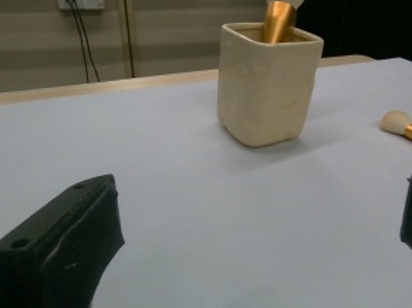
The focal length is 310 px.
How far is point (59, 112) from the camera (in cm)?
35.9
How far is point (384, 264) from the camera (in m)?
0.217
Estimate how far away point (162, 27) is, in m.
1.460
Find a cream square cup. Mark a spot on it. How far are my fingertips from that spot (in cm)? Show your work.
Where the fingertips would meet: at (257, 186), depth ≈ 11.4 cm
Cream square cup: at (269, 82), depth ≈ 27.9 cm
Forward = object depth − fingertip depth = 27.9 − 11.4 = 16.5 cm
Right of the fingertips ≈ 2.5 cm
Down from the fingertips ≈ -8.3 cm
Distance = √(forward² + right² + down²) = √(16.5² + 2.5² + (-8.3)²) = 18.6 cm
